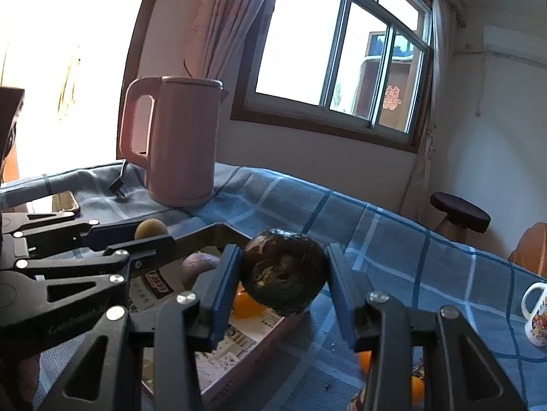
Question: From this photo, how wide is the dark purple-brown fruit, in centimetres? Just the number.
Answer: 4.0

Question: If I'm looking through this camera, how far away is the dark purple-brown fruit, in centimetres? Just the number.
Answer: 9.9

